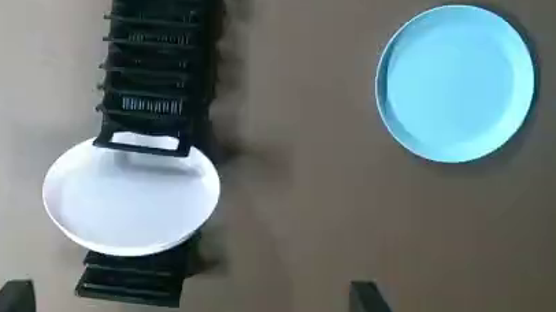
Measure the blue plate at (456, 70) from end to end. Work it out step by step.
Real span: about 18.5 cm
Opposite edges: (398, 140), (511, 27)
Apparent span = sqrt((511 - 398)^2 + (140 - 27)^2) = 160 px
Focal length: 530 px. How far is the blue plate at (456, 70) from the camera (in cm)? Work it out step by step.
Depth = focal length * real span / apparent span = 530 * 18.5 / 160 = 61.3 cm
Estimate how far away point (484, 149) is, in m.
0.62
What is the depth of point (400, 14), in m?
0.63
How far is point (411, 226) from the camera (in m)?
0.65
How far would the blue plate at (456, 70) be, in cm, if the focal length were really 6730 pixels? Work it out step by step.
Depth = focal length * real span / apparent span = 6730 * 18.5 / 160 = 778.2 cm
